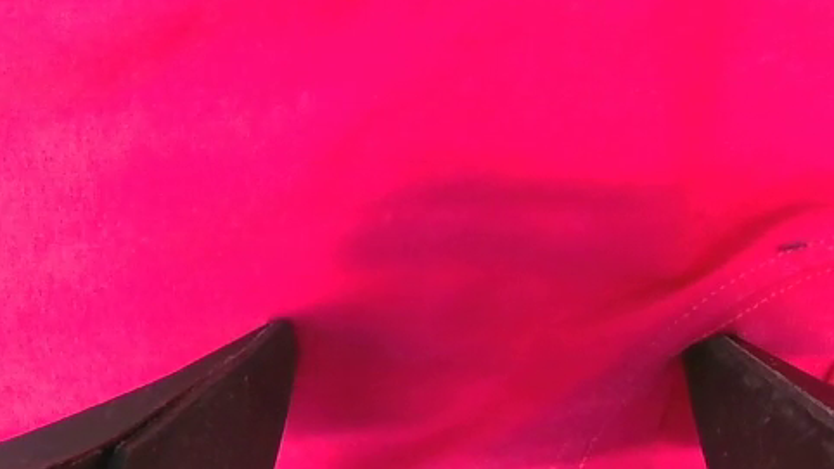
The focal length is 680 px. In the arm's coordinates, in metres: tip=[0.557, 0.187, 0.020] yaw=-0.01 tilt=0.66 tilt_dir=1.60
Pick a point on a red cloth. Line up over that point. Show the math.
Red cloth: pixel (533, 109)
Going straight down, the gripper lands at: (488, 340)
Gap right in the image ≈ 0.008 m
Gap up in the image ≈ 0.050 m
Image right, in the arm's axes = (cos(yaw), sin(yaw)) = (cos(-0.01), sin(-0.01)) = (1.000, -0.010)
Image up, in the arm's axes = (-sin(yaw), cos(yaw)) = (0.010, 1.000)
Move = gap right * image right + gap up * image up = 0.008 * (1.000, -0.010) + 0.050 * (0.010, 1.000) = (0.009, 0.050) m
Goal = tip + move = (0.557, 0.187) + (0.009, 0.050) = (0.566, 0.237) m
Length of the move = sqrt(0.009^2 + 0.050^2) = 0.051 m
Lined up already (within 0.02 m)? 0.051 >= 0.02, so no
